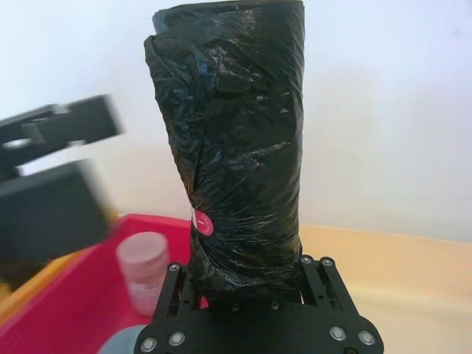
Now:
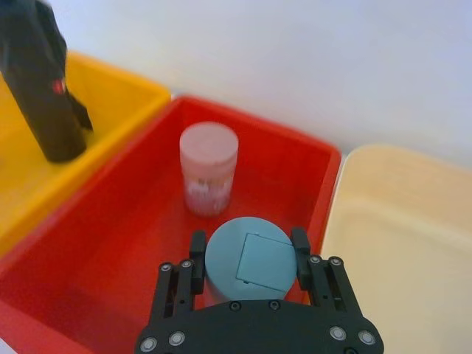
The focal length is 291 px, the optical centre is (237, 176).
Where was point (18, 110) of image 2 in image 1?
out of view
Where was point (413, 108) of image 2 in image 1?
[314, 191]
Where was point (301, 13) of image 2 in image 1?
hidden
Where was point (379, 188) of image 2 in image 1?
hidden
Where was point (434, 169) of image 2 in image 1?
[333, 234]
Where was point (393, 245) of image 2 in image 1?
hidden
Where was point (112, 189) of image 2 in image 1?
[62, 302]
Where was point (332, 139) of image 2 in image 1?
hidden
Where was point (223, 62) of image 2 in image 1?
[165, 184]
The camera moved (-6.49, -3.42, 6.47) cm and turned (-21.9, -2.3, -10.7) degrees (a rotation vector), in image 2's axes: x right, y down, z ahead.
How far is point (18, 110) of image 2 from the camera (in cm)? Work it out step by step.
Match in image 1: out of view, so can't triangulate
Estimated depth ≈ 32.8 cm
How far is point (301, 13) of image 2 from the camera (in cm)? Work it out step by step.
Match in image 1: hidden, so can't triangulate
Estimated depth ≈ 30.2 cm
